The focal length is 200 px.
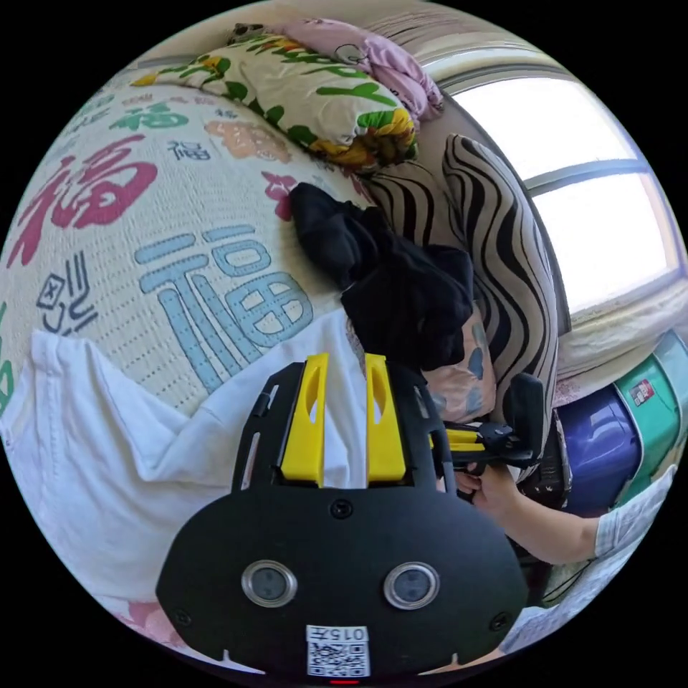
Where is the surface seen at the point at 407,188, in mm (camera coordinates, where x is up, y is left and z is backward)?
(534, -192, -515)

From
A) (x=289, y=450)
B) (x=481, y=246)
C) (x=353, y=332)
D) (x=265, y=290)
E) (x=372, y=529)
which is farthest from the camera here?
(x=481, y=246)

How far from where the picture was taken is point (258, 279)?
0.603 feet

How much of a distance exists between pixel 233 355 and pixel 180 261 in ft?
0.321

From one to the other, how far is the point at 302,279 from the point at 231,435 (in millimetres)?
182

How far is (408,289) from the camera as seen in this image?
0.924 ft

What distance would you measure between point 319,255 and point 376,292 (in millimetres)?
99

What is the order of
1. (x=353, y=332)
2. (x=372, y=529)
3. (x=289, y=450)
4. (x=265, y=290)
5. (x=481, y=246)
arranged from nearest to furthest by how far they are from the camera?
(x=372, y=529) → (x=289, y=450) → (x=265, y=290) → (x=353, y=332) → (x=481, y=246)

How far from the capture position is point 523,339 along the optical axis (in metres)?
0.368

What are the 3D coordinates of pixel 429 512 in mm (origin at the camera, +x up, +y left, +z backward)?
(-45, -23, -43)

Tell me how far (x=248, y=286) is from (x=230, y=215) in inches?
3.89

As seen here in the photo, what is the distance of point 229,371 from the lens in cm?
14.1

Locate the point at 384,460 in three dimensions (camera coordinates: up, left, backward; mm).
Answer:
(-38, -13, -64)

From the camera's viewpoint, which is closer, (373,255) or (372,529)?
(372,529)

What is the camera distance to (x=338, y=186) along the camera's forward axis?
413 millimetres

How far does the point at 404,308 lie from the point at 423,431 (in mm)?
244

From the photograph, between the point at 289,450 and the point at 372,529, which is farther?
the point at 289,450

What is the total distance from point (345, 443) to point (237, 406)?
118mm

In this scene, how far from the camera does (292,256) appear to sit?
0.749 ft

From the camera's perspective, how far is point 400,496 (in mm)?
48

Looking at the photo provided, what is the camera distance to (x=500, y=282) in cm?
39.1

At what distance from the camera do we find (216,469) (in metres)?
0.107

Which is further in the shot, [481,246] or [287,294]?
[481,246]
